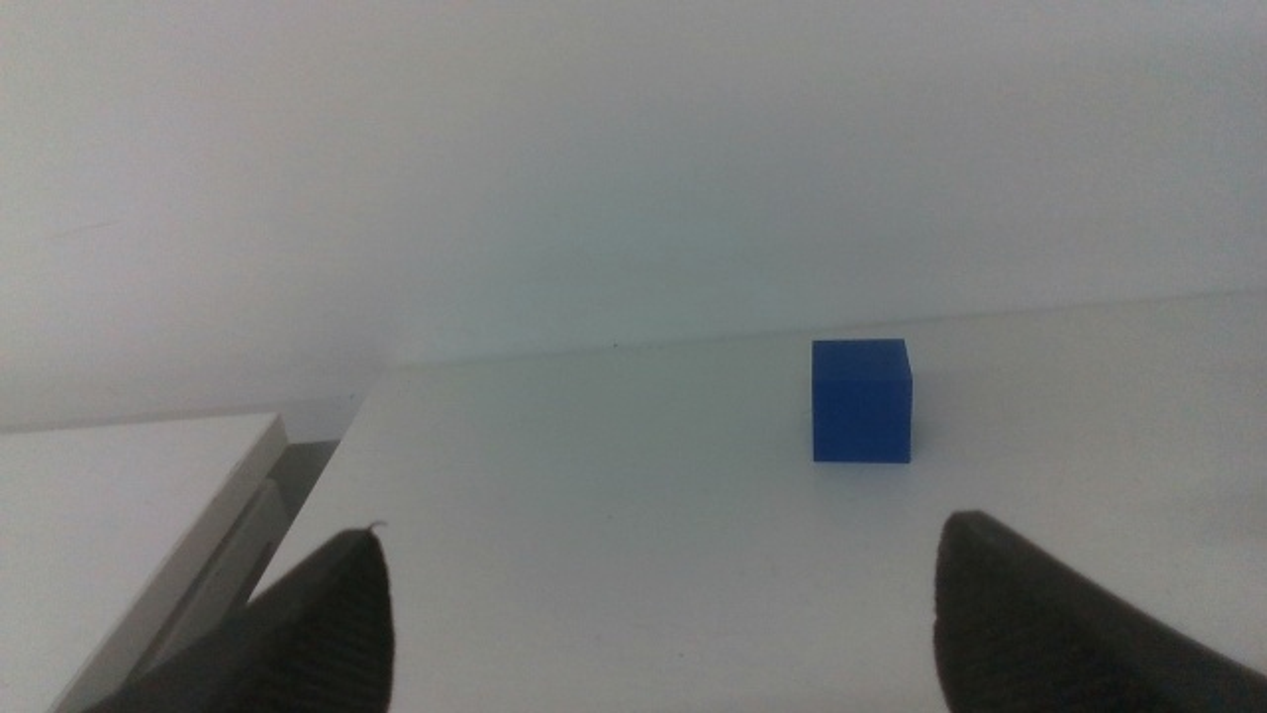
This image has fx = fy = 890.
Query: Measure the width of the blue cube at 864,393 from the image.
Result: ~5.0cm.
